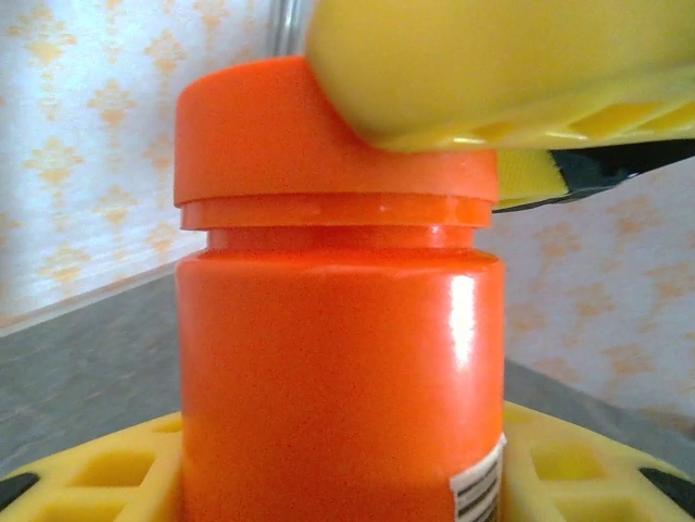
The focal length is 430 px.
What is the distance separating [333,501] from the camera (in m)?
0.052

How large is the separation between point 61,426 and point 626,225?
64.7 cm

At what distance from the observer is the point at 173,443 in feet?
0.228

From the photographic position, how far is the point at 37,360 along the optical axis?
0.414m

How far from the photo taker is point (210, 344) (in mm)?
55

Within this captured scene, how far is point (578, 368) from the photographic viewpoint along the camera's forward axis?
608 mm

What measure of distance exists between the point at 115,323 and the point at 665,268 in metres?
0.667

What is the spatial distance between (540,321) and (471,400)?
0.625 m

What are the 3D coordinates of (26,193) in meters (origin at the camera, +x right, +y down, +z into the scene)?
(-0.334, -0.073, 0.447)

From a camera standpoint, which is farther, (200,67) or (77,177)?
(200,67)

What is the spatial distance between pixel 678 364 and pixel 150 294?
0.692 m

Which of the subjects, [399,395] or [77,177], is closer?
[399,395]

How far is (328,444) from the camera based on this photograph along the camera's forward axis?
52 mm

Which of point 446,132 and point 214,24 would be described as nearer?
point 446,132

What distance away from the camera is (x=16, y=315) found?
1.574ft

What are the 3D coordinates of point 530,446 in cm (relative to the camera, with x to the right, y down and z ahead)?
(2.9, 2.8, 6.5)

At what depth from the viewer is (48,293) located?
50.5 centimetres

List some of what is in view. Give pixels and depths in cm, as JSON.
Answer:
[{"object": "orange pill bottle", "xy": [338, 370], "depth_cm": 5.1}]
